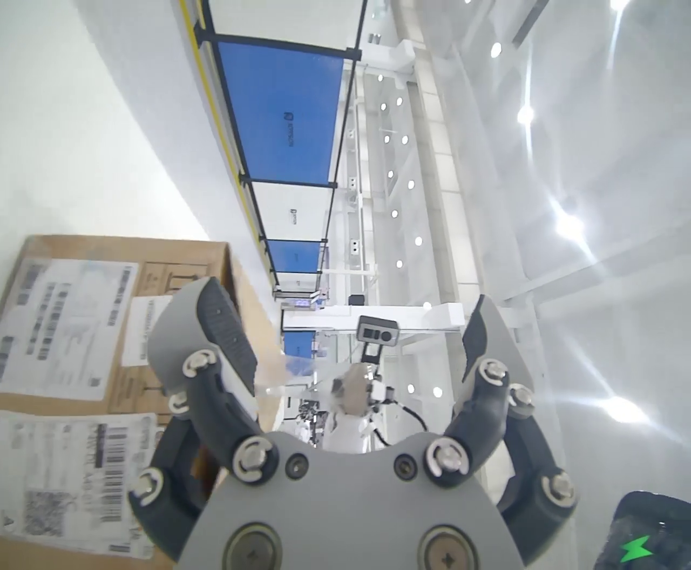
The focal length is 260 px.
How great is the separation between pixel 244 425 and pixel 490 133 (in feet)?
21.632

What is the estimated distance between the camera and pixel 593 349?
3.364 metres

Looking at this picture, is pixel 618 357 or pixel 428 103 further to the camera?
pixel 428 103

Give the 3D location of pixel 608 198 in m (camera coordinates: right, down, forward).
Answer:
(3.558, -1.206, 3.324)

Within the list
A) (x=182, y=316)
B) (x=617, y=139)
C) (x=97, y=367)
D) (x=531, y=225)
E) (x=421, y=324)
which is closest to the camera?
(x=182, y=316)

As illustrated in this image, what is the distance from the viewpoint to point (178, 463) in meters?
0.069

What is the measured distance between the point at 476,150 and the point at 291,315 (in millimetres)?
5591

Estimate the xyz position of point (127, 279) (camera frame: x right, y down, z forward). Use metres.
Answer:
(-0.178, -0.005, 0.195)

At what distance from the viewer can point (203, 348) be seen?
82mm

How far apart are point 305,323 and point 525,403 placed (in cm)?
640.5

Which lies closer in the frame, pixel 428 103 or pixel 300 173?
pixel 300 173

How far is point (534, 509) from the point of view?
0.183ft

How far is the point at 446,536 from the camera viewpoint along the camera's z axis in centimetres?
4.6

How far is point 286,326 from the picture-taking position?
6.354 metres

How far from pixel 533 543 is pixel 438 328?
5.426 meters

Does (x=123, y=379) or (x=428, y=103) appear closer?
(x=123, y=379)

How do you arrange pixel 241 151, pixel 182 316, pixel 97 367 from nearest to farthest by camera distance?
pixel 182 316
pixel 97 367
pixel 241 151

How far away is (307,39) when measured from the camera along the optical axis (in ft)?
5.757

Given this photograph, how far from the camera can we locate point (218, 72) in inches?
75.60

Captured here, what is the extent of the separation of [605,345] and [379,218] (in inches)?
217.76

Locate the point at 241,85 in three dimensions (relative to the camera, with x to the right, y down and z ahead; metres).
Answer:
(-0.906, -1.638, 2.023)

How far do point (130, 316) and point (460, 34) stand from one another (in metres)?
8.281

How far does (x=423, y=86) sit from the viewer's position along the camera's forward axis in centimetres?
601.4
